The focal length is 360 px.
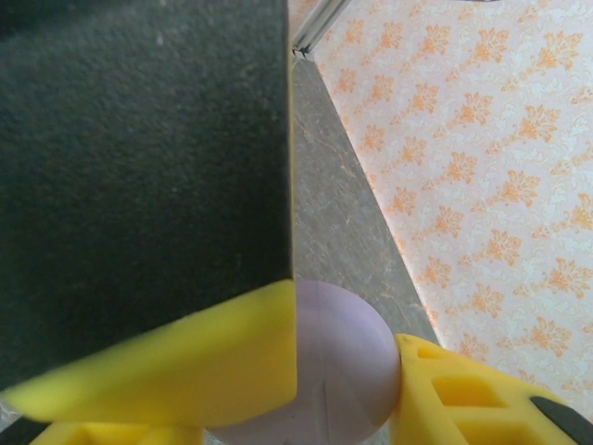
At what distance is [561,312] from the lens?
51.5cm

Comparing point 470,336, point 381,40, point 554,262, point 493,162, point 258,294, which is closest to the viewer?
point 258,294

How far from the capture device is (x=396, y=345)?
0.265 ft

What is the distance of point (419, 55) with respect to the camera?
64.0 centimetres

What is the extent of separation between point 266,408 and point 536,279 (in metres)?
0.592

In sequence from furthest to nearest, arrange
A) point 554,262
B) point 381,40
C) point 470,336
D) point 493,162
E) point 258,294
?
point 381,40 → point 470,336 → point 493,162 → point 554,262 → point 258,294

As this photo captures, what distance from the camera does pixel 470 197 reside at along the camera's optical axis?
597 mm

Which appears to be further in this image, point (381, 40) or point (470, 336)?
point (381, 40)

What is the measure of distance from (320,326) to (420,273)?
64.8 centimetres

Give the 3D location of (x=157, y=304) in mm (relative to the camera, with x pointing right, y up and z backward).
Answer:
(-22, -13, -56)

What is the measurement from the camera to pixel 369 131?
0.733 m

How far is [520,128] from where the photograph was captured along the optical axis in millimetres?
533

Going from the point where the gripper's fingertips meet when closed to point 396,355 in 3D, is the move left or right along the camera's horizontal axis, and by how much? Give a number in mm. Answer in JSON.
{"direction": "right", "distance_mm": 20}

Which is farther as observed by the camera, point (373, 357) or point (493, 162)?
point (493, 162)

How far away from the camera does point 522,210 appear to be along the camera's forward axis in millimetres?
541

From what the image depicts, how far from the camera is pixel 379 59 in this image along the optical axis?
701mm

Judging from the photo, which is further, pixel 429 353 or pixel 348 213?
pixel 348 213

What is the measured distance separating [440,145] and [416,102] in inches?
3.66

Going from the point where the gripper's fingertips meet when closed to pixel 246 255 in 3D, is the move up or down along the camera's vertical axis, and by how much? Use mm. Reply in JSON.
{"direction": "up", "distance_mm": 30}

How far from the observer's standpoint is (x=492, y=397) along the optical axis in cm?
6.3

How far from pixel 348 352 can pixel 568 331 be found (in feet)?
1.943

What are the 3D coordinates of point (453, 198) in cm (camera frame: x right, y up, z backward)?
(26.2, 3.5, -61.7)

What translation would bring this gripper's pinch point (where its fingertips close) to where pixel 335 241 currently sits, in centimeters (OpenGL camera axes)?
(5.7, 0.0, -49.4)

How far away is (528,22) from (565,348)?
0.469 metres

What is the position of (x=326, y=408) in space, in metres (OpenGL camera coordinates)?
(0.005, -0.037, -0.071)

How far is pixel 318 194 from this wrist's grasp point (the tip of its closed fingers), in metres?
0.526

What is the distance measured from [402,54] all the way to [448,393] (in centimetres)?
70.0
